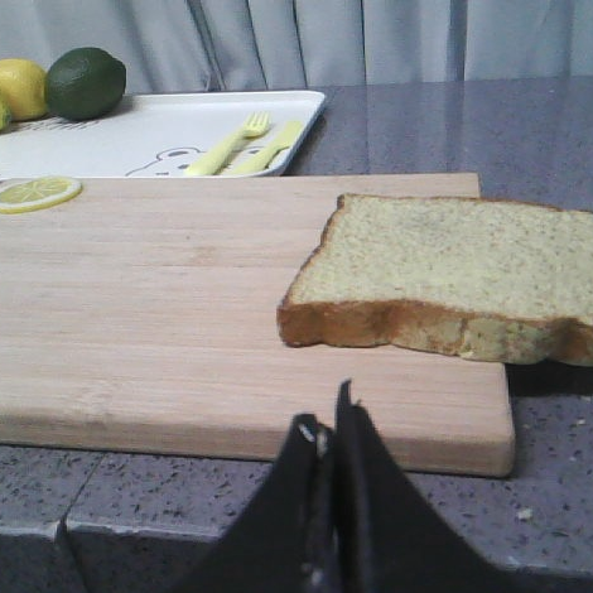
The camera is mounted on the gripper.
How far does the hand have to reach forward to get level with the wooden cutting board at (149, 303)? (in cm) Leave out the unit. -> 16.2
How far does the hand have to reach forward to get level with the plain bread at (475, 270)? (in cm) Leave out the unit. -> 14.0
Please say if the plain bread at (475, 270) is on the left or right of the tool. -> right
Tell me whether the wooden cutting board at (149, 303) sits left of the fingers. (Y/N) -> Y.
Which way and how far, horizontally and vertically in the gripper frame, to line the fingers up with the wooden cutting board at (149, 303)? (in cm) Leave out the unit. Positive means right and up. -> (-8.1, -3.4)
